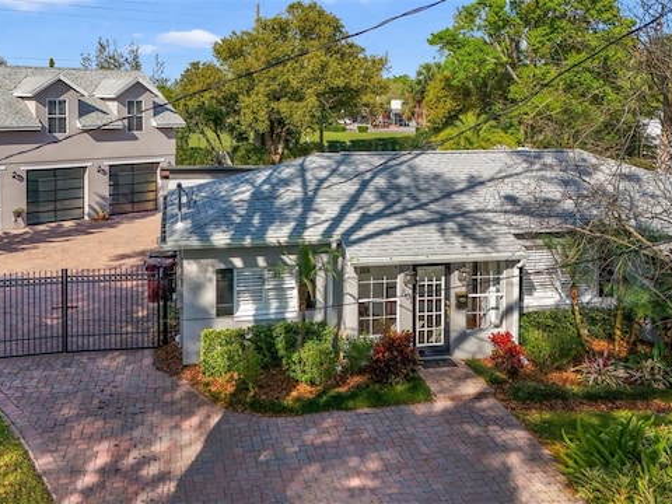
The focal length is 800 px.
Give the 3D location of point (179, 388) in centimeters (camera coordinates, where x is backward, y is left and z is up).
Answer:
(-1555, 301, -264)

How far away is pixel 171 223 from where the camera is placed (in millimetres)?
17613

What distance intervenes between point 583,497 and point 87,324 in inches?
519

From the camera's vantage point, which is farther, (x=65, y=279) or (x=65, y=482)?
(x=65, y=279)

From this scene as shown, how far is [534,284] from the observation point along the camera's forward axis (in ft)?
61.3

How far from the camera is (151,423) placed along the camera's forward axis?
13.9 m

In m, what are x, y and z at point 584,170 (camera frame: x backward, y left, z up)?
(-18.91, -5.97, 1.97)

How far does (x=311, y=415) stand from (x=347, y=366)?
2060 mm

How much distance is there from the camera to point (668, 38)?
11.5 metres

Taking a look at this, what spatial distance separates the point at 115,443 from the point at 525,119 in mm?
8662

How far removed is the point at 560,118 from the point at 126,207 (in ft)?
90.6

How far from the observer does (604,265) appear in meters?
15.7

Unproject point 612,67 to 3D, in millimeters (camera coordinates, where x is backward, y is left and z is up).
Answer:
(-13161, -4628, 3083)

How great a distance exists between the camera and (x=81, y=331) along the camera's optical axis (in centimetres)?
1935

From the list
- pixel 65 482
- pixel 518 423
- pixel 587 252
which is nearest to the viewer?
pixel 65 482

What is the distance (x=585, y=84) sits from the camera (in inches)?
962

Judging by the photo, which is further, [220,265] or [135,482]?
[220,265]

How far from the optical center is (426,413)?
1434 centimetres

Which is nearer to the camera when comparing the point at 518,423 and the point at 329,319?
the point at 518,423

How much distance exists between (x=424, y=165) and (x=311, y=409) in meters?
9.02

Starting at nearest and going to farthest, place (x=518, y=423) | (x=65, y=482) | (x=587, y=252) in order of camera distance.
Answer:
(x=65, y=482) < (x=518, y=423) < (x=587, y=252)

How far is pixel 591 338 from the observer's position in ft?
59.1

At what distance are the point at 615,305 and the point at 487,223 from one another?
3.52 meters
